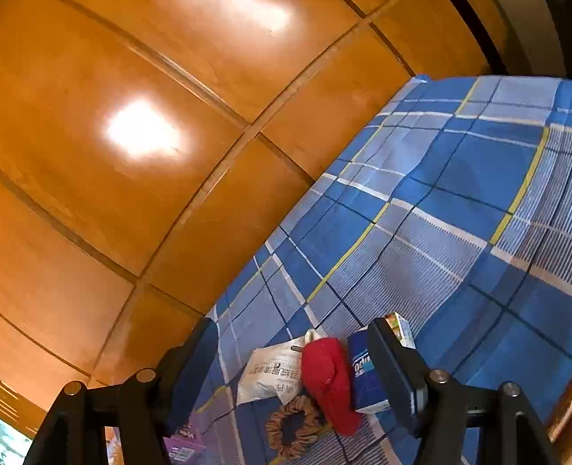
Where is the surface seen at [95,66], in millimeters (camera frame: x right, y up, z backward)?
(-367, 328, -351)

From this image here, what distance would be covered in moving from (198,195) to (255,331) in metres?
0.278

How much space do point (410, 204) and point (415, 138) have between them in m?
0.135

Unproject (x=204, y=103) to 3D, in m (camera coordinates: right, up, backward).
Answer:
(-0.152, 0.242, -0.448)

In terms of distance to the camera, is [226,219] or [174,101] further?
[226,219]

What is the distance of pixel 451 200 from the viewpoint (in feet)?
0.823

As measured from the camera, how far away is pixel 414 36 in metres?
0.500

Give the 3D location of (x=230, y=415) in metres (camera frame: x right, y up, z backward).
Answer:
(-0.077, -0.246, -0.300)

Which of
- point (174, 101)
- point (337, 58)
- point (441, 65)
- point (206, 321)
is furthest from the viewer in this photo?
point (441, 65)

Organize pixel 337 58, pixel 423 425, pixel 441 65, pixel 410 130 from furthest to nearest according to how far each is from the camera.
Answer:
pixel 441 65
pixel 337 58
pixel 410 130
pixel 423 425

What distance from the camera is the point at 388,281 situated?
0.260m

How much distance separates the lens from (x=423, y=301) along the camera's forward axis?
213 mm

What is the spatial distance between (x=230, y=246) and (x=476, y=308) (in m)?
0.467

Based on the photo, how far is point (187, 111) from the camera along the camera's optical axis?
1.458ft

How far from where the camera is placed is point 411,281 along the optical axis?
236 millimetres

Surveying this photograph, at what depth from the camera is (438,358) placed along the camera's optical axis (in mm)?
168

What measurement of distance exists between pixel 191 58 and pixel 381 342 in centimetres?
53.2

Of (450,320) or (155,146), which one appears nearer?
(450,320)

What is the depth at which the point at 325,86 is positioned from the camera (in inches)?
19.60

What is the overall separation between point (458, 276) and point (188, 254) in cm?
48.3

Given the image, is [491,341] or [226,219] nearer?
[491,341]

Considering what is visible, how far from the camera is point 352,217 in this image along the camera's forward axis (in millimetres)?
371

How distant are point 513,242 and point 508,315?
0.066 m
